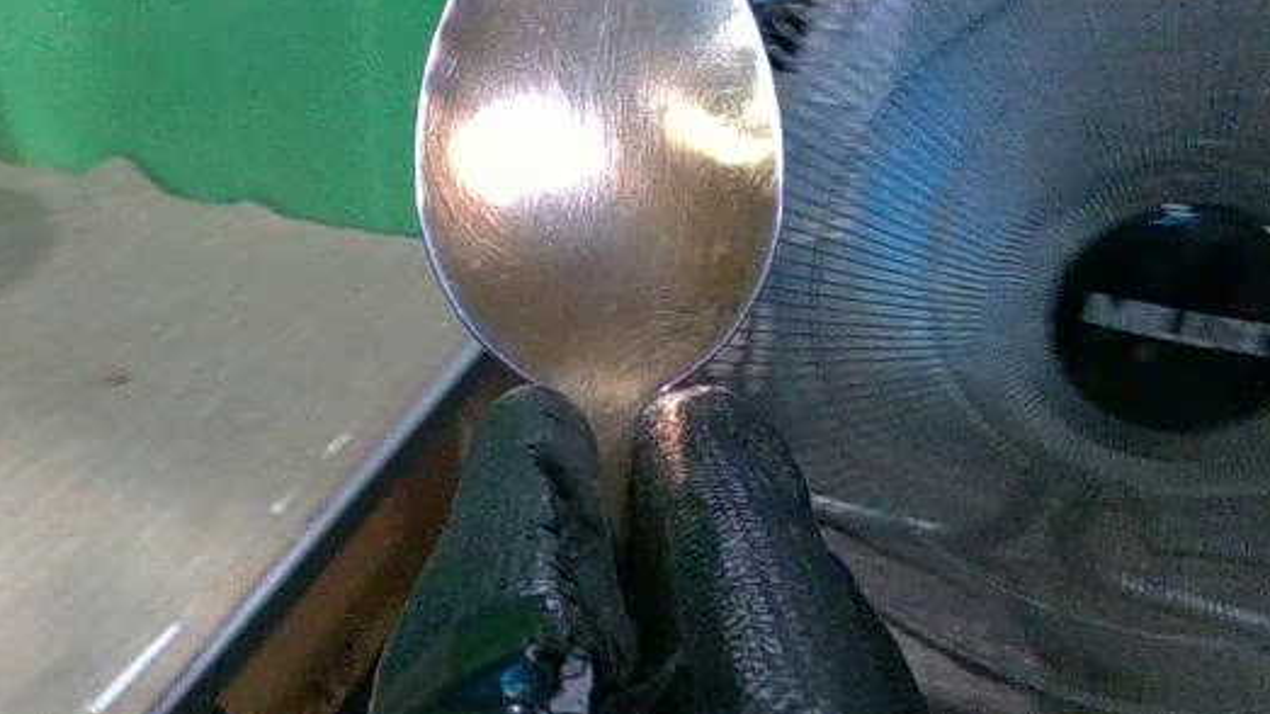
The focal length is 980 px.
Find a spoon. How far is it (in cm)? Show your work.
Location: (598, 146)
Edge pixels: (428, 56), (767, 270)
Apparent size = √((767 - 428)² + (270 - 56)²) = 401 px
True size ≈ 4.7 cm
Distance = focal length × true size / apparent size = 980 × 4.7 / 401 = 11.5 cm
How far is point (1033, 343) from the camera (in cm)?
40.4
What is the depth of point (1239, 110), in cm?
35.1
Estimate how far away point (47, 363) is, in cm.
38.5
